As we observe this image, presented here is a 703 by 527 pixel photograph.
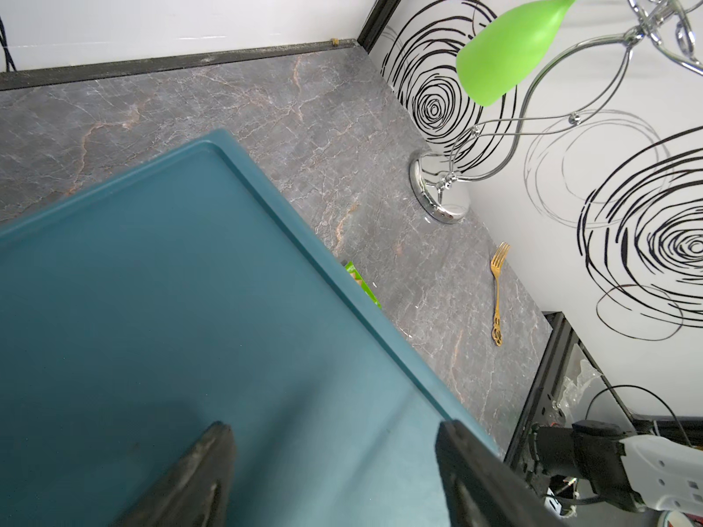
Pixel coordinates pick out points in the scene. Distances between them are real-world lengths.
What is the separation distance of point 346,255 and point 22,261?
36.2 centimetres

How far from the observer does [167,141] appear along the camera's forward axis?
34.7 cm

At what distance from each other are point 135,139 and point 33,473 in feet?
1.17

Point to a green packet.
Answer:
(361, 282)

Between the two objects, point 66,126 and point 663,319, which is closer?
point 66,126

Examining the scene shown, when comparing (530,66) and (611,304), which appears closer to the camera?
(530,66)

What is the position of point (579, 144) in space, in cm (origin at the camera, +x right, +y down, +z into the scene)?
(40.6, -19.9, 55.4)

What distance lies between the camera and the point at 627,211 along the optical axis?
0.56 metres

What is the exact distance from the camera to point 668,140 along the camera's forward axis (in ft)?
1.60

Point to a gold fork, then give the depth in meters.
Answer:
[497,292], 0.597 meters

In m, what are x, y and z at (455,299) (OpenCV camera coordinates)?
(0.180, 0.059, 0.527)

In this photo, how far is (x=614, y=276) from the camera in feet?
2.00

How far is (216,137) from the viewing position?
127 millimetres

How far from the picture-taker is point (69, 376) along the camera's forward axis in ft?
0.26

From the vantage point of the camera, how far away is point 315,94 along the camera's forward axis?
1.690 feet

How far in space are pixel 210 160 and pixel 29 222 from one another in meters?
0.06

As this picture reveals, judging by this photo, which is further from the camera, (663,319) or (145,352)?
(663,319)

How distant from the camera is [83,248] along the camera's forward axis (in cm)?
9.1

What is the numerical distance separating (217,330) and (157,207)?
4.9 centimetres
